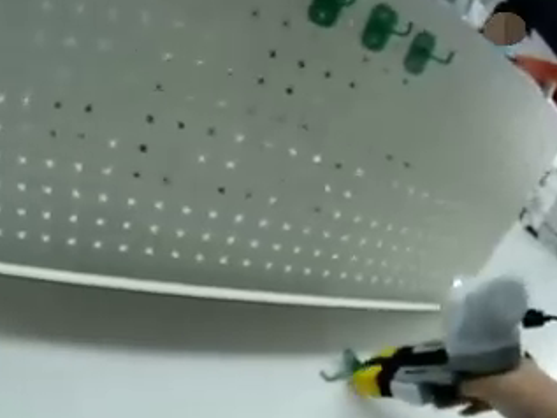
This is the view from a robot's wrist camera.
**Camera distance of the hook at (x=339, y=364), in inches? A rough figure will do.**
It's 15 inches away.

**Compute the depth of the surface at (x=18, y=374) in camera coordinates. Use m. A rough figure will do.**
I'd say 0.22 metres.

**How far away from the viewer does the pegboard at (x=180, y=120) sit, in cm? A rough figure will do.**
The depth is 29 centimetres.

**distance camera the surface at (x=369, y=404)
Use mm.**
Its depth is about 340 millimetres.

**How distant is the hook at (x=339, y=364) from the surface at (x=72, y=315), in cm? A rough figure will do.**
They're about 28 centimetres apart.

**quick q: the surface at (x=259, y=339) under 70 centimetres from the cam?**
yes

